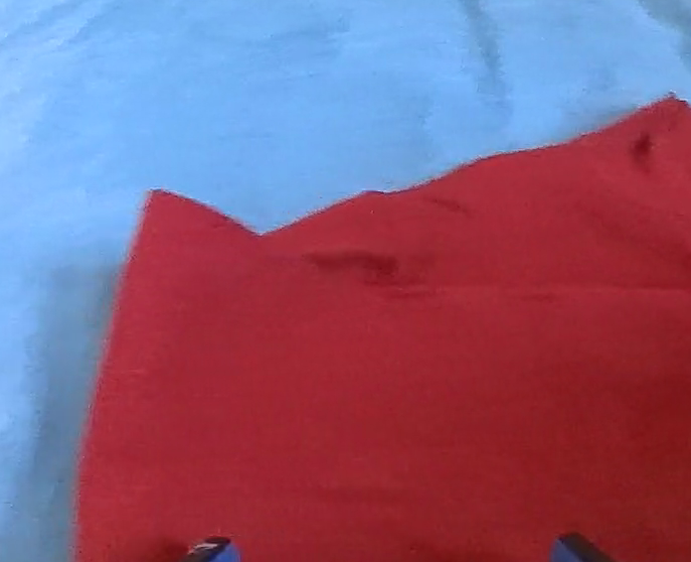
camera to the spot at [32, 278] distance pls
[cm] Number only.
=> 27.0
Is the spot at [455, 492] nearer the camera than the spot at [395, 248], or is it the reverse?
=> spot at [455, 492]
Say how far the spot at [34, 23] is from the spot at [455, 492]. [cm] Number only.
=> 46.5
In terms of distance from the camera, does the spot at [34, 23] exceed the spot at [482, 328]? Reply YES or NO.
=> YES.
